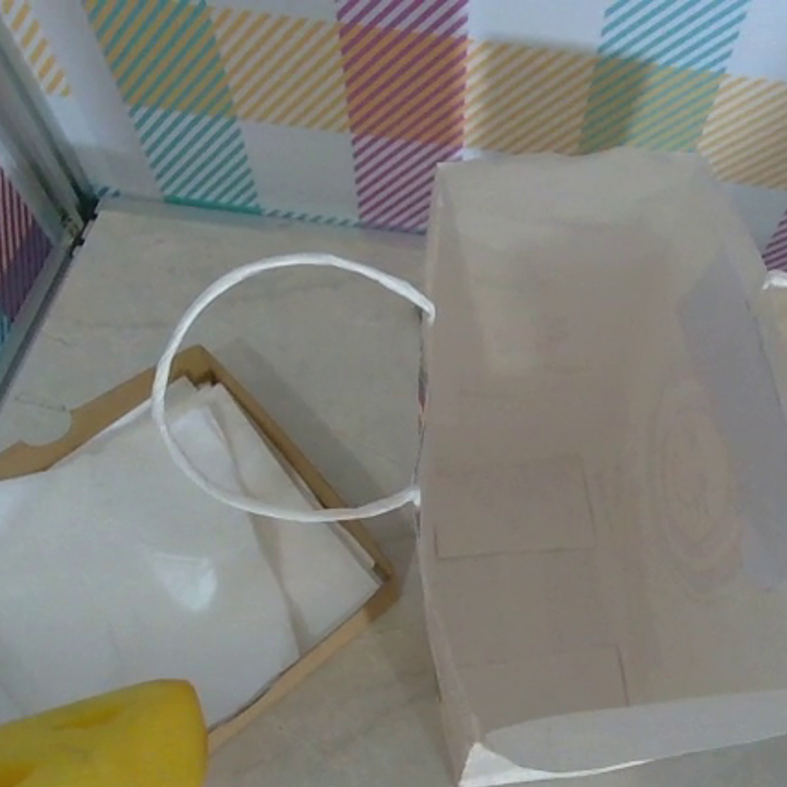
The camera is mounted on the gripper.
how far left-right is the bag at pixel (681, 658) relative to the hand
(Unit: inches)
Right by 3.3 inches

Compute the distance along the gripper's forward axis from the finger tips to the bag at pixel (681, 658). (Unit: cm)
19.3 centimetres

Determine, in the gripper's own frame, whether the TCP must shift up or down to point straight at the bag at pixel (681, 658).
Down

